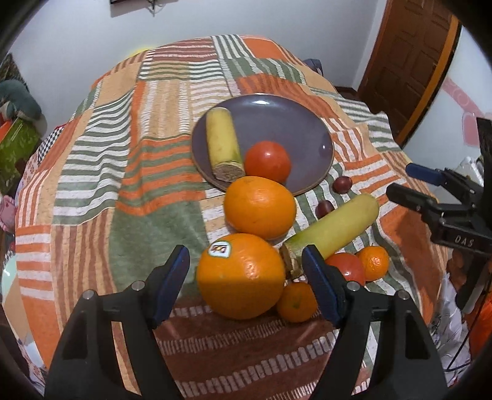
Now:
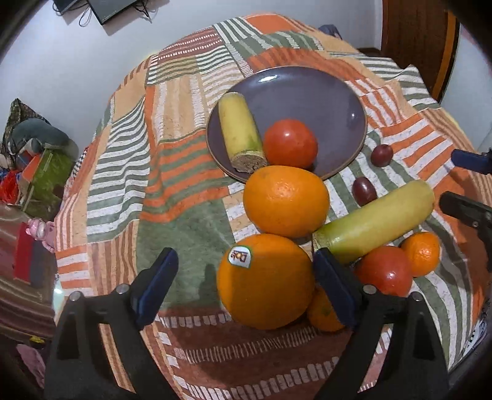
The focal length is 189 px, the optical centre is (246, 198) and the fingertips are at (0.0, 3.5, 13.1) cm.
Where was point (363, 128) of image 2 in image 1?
[329, 160]
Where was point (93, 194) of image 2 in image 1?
[66, 174]
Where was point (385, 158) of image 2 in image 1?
[345, 187]
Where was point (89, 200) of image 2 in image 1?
[61, 179]
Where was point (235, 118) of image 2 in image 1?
[222, 131]
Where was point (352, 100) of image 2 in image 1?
[324, 135]
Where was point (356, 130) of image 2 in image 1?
[324, 160]
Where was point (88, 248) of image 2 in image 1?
[52, 229]
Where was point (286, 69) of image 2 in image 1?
[271, 97]
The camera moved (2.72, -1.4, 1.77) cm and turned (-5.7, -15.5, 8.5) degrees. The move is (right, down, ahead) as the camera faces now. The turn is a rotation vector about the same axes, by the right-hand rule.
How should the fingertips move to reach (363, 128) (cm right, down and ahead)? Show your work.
Match in image 1: (329, 160)
Lens distortion: too large to triangulate
Estimated depth ≈ 16.3 cm
Right of the camera ≈ 12.3 cm
Down from the camera ≈ -7.4 cm
Offset = (right, down, depth) - fingertips = (12.3, -7.4, 16.3) - (0.0, 3.5, 13.1) = (12.3, -10.9, 3.2) cm
Would the fingertips close on that exact spot? no
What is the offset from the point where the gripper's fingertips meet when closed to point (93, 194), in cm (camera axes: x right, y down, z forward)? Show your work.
Match in image 1: (66, 174)
Lens distortion: too large to triangulate
Estimated depth ≈ 22.3 cm
Right of the camera ≈ -23.7 cm
Down from the camera ≈ -0.7 cm
Offset = (right, down, depth) - fingertips = (-23.7, -0.7, 22.3) - (0.0, 3.5, 13.1) = (-23.7, -4.2, 9.2) cm
Would the fingertips close on that exact spot? no
